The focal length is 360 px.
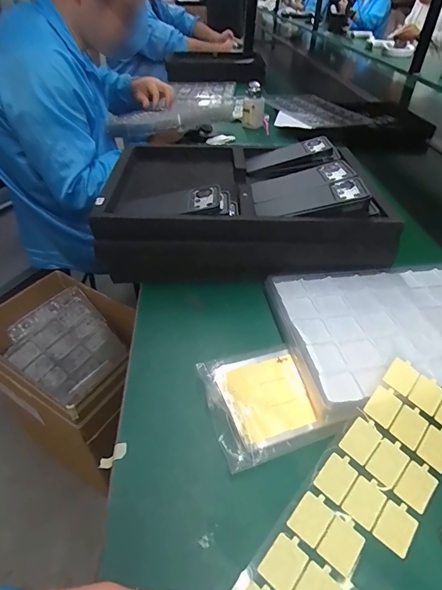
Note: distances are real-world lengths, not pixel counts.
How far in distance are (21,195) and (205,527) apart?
3.407 ft

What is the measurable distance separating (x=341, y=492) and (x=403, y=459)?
0.07m

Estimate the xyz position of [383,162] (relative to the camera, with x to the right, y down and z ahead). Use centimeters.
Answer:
(51.4, -42.1, 115.3)

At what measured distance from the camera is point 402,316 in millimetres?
466

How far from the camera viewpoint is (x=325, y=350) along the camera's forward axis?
0.42 m

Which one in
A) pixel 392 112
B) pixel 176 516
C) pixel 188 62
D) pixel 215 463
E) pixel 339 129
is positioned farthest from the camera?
pixel 188 62

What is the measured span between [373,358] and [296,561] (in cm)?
21.6

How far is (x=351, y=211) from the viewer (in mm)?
492

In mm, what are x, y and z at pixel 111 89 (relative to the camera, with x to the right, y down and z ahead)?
(-356, -669, 1181)

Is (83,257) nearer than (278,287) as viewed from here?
No

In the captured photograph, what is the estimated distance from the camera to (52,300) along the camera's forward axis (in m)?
0.98

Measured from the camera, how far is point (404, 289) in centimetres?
51.6

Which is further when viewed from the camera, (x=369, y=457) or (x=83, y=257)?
(x=83, y=257)

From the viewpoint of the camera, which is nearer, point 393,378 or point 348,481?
point 348,481

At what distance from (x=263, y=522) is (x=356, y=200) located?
0.40 m

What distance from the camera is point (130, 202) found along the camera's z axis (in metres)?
0.55

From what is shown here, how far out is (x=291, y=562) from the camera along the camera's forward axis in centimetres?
28.8

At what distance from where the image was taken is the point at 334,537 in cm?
30.0

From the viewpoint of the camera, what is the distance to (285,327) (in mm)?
458

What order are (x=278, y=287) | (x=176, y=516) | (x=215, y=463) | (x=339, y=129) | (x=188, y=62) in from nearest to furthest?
(x=176, y=516)
(x=215, y=463)
(x=278, y=287)
(x=339, y=129)
(x=188, y=62)

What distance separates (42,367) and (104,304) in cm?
23.0

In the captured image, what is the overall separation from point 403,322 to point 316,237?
6.20 inches

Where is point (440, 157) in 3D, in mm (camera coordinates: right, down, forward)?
(669, -419, 1106)
